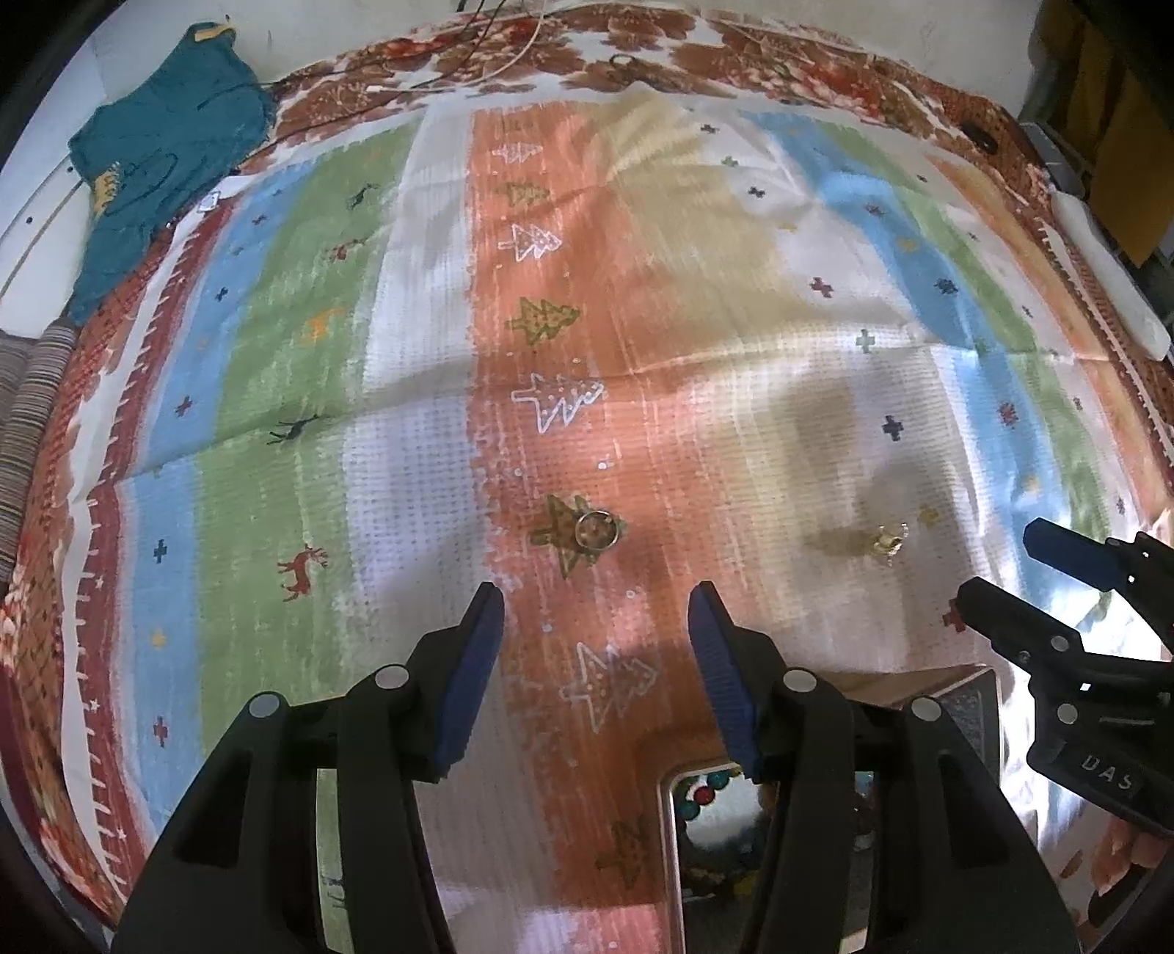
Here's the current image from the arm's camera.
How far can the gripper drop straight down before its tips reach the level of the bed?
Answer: about 0.054 metres
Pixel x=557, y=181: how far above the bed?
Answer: about 0.000 metres
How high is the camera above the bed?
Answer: about 0.188 metres
